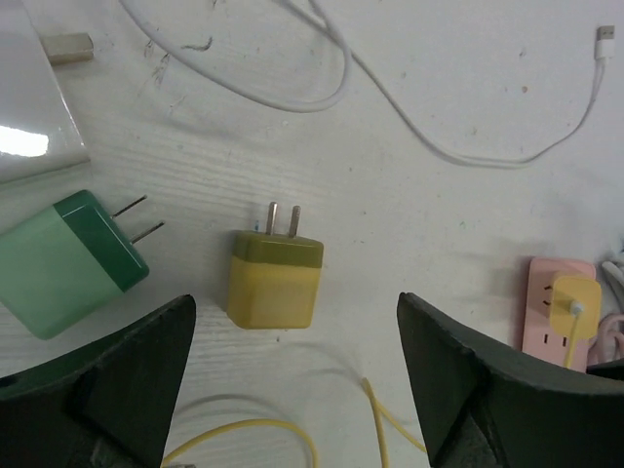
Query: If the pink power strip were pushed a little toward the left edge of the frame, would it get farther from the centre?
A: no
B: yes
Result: A
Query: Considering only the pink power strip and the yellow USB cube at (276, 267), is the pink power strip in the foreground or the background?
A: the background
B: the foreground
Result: A
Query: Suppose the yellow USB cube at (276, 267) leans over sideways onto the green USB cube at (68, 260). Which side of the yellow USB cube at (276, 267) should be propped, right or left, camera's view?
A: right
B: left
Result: B
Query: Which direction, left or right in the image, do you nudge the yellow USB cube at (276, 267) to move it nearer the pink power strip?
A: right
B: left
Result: A
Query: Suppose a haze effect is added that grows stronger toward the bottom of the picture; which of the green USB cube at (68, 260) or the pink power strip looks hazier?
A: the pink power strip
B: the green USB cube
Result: A
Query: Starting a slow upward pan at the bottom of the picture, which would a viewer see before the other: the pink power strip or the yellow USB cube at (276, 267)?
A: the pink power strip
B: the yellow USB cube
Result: A
